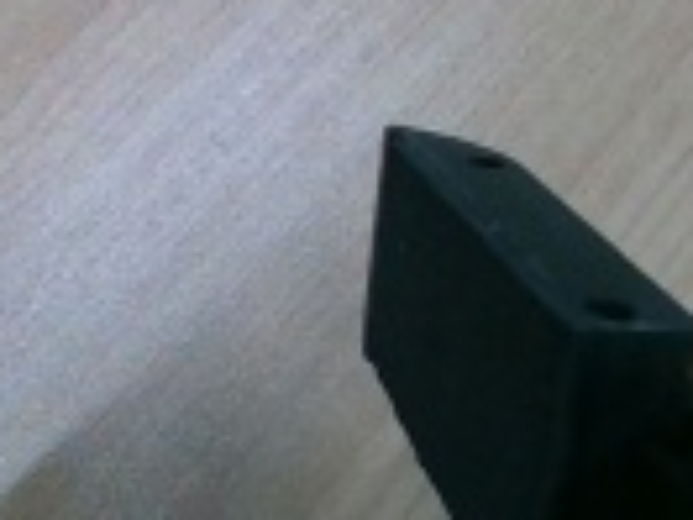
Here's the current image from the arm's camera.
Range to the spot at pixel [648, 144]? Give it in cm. It's about 14.7 centimetres away.
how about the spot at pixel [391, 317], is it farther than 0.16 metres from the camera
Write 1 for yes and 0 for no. 0
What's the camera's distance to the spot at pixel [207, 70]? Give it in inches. 5.8 inches or so.
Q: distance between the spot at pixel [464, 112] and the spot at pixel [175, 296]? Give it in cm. It's about 4.3 centimetres.
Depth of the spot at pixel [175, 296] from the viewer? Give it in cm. It's roughly 13.2 centimetres from the lens.
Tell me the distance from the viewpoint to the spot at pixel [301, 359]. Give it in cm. About 13.0 centimetres from the camera.
